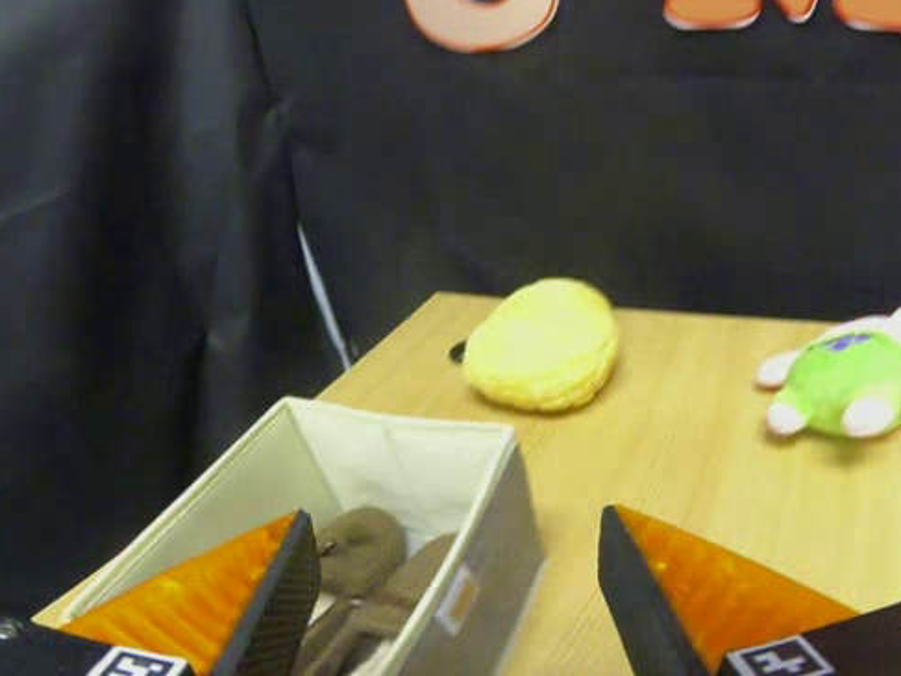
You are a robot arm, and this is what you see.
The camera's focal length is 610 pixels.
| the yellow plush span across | 0.156 m |
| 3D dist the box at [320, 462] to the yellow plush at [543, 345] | 0.254 m |
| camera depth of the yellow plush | 0.587 m |
